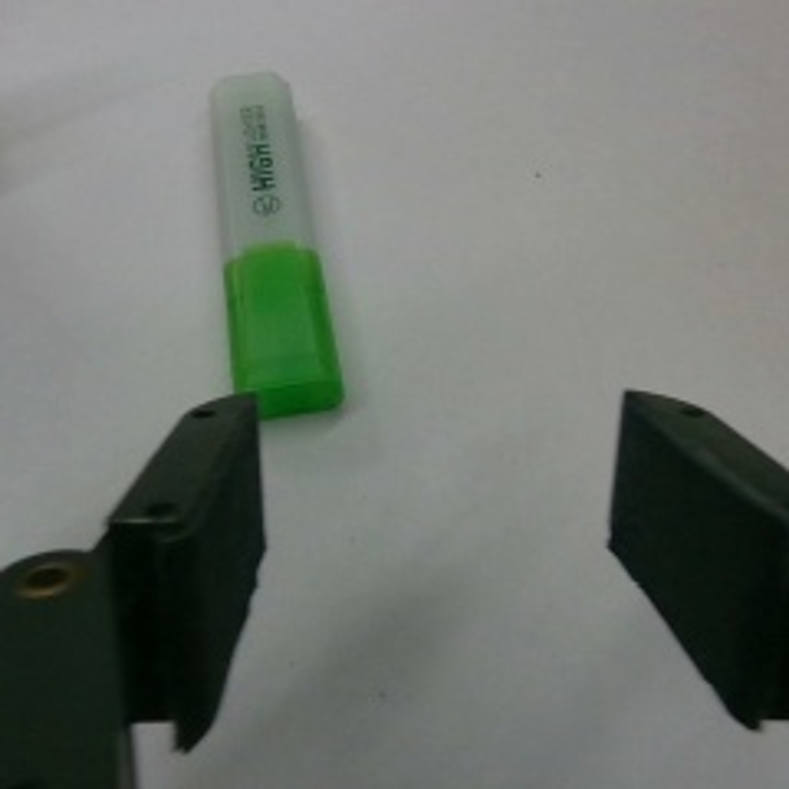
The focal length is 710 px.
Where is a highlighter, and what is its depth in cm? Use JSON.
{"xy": [287, 369], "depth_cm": 15.7}
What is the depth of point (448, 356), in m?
0.173
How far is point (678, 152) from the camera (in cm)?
22.2
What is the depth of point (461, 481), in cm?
15.3
